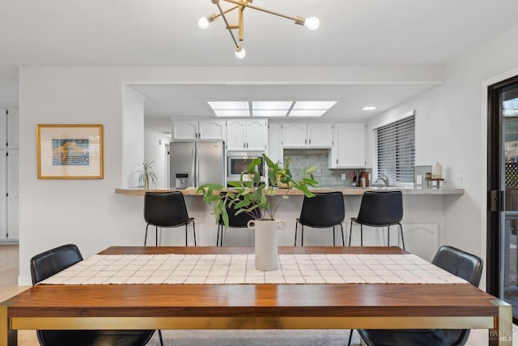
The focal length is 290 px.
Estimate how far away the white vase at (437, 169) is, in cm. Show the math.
Endpoints: (436, 162), (437, 178)
Real size: about 17.9 cm
Size in the image = sqrt((437 - 436)^2 + (178 - 162)^2) = 16 px
Distance from the camera = focal length * real size / size in the image = 290 * 17.9 / 16 = 324.4 cm
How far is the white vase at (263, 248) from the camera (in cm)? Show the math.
Endpoints: (266, 220), (266, 271)
Real size: about 24.0 cm
Size in the image = 271 - 220 = 51 px
Distance from the camera = focal length * real size / size in the image = 290 * 24.0 / 51 = 136.5 cm
